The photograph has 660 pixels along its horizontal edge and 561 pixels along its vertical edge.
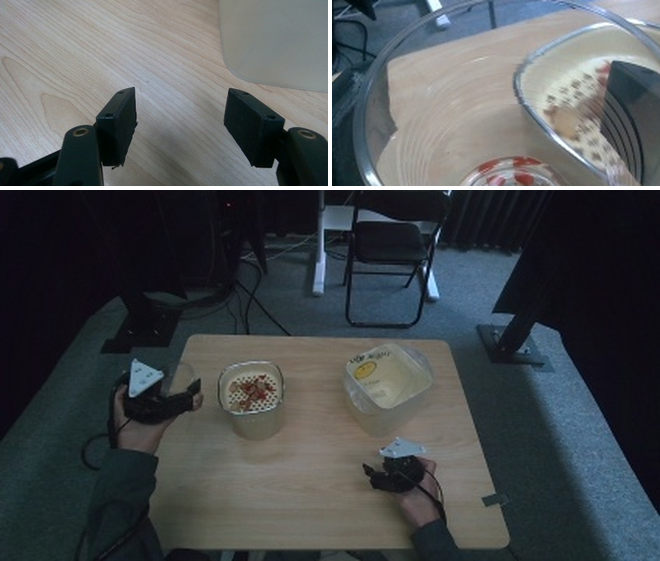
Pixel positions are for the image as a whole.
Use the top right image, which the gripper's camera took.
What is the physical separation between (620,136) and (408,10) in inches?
71.33

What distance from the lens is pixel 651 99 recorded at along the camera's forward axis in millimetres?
89

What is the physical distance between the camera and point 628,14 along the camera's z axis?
0.51 m

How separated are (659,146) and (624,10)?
0.48 m

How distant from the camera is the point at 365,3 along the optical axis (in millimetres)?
1438

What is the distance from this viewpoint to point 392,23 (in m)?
1.68

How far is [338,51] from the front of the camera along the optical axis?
4.980 feet

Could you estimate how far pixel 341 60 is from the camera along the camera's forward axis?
1.48 metres

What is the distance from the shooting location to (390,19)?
1.71 metres

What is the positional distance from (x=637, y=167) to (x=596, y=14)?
4.8 cm

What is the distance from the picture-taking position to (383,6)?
1.82 meters

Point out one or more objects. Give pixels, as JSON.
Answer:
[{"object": "cup", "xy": [435, 115]}]

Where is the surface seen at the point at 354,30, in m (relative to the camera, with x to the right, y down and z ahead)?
(-0.761, -0.335, 1.655)

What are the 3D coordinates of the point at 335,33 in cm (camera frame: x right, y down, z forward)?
(-86.1, -31.7, 163.8)
